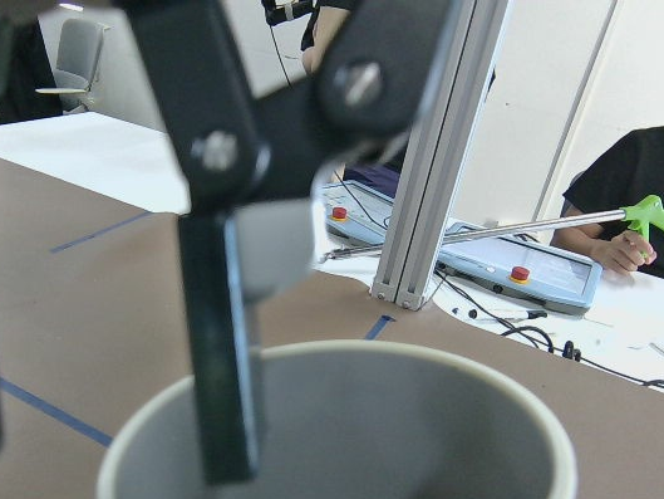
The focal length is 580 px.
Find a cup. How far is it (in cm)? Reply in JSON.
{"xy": [414, 483], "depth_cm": 14.2}
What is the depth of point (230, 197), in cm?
9.1
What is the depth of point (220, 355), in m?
0.096
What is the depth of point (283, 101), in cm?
8.6
